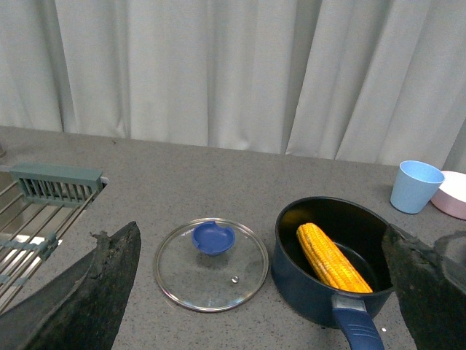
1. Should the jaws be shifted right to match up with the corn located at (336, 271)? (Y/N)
Y
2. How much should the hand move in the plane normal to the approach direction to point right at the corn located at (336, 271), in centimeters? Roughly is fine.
Go 12 cm right and 21 cm down.
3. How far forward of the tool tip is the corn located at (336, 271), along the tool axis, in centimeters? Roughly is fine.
About 18 cm along the axis.
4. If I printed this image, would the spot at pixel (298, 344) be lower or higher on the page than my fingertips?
The spot at pixel (298, 344) is lower in the image.
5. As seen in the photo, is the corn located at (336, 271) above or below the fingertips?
In the photo, the corn located at (336, 271) is below the fingertips.
